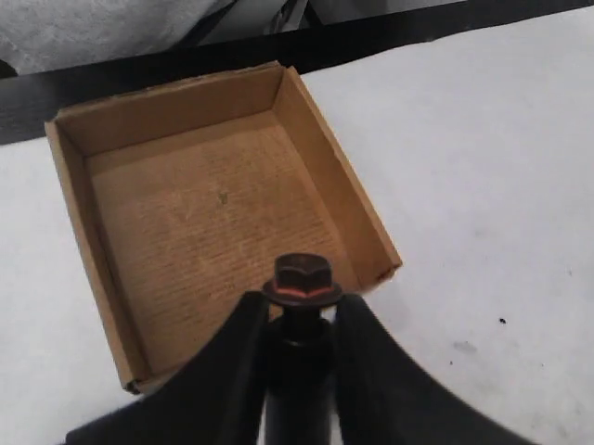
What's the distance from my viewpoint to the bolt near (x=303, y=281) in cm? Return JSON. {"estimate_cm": 10.6}
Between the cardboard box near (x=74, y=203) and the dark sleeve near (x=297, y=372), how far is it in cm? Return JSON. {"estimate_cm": 18.3}
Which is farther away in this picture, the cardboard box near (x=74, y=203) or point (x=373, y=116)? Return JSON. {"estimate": "point (x=373, y=116)"}
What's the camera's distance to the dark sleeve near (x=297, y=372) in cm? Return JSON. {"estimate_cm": 10.6}
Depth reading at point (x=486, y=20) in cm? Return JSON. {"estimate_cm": 44.0}
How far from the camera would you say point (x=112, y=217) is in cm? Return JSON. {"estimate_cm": 28.2}
